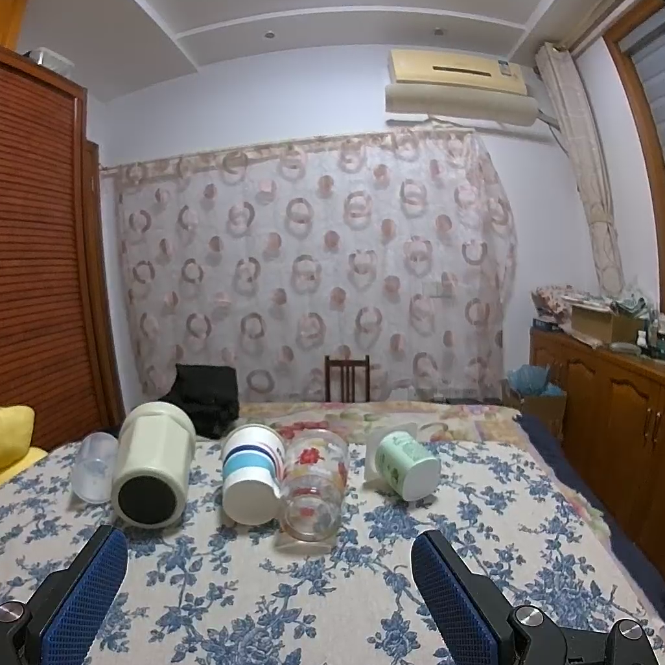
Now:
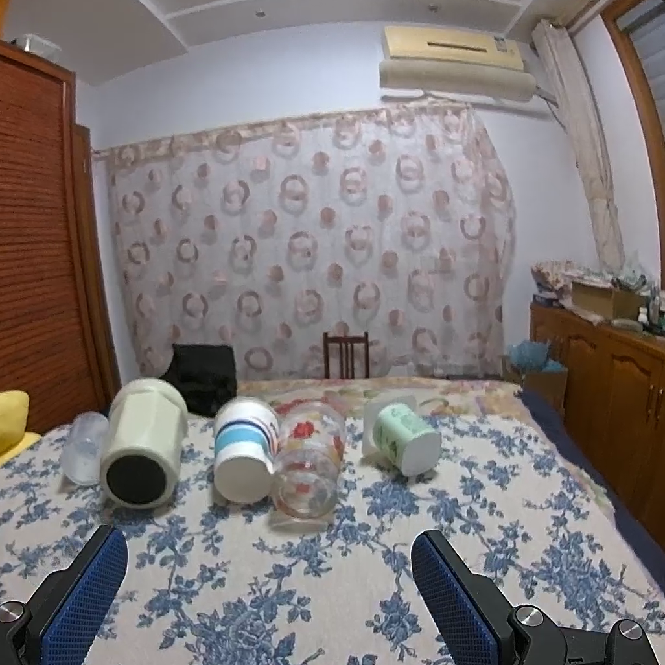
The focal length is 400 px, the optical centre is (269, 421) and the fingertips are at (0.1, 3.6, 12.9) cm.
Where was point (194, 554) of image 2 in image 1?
[203, 573]
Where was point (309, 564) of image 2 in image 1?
[314, 585]
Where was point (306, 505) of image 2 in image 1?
[310, 529]
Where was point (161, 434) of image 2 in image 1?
[171, 457]
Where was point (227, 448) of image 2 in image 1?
[235, 472]
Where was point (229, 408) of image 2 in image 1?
[237, 432]
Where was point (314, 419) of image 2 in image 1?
[319, 446]
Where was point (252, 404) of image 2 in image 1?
[260, 430]
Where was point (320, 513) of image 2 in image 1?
[324, 536]
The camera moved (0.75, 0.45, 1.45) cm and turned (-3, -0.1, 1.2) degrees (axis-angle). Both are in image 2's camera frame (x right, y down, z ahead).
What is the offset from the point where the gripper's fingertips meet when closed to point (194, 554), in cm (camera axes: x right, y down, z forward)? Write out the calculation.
Same point in image 1: (203, 573)
Lens distortion: small
Corrected for the turn = (203, 573) rotated by (3, 0.1, -1.2) degrees = (208, 551)
Parallax in x = 208 − 194 = 14 px
Pixels from centre = 208 − 269 = -61 px
Depth = (focal length × move right − pixels from centre × move ahead) / parallax = (400 × 0.75 − (-61) × 1.45) / 14 = (300 − (-88.45)) / 14 = 388.45 / 14 = 27.7 cm
Right of the camera ≈ -5.5 cm
Down from the camera ≈ 9.7 cm
Offset = (right, down, depth) − fingertips = (-5.5, 9.7, 27.7) − (0.1, 3.6, 12.9) = (-5.6, 6.1, 14.8) cm
If I closed now, would that point be between the fingertips? no
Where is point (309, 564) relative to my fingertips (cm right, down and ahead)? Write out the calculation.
Same point in image 1: (314, 585)
Lens distortion: small
Corrected for the turn = (314, 585) rotated by (3, 0.1, -1.2) degrees = (317, 560)
Parallax in x = 317 − 309 = 8 px, too small to triangulate
Depth ≈ 26.1 cm
Right of the camera ≈ 2.7 cm
Down from the camera ≈ 9.8 cm
Offset = (right, down, depth) − fingertips = (2.7, 9.8, 26.1) − (0.1, 3.6, 12.9) = (2.6, 6.2, 13.2) cm
If I closed now, would that point be between the fingertips? no
